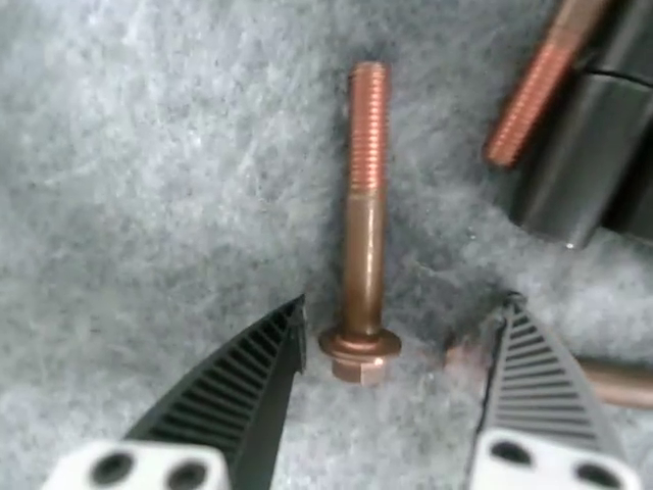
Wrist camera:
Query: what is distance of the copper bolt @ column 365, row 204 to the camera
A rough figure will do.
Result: The copper bolt @ column 365, row 204 sits about 4 in away.
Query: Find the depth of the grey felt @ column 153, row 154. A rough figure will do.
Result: 4 in from the camera.
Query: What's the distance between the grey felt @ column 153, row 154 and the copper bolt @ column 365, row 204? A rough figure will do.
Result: Roughly 2 in.
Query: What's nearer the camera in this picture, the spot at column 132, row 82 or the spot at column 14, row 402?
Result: The spot at column 132, row 82, it seems.
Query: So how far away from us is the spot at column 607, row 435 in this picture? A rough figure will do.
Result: The spot at column 607, row 435 sits about 3 in away.
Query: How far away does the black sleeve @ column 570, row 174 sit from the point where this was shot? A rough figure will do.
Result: I'd say 4 in.
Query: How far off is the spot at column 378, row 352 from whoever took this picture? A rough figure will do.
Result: 4 in.
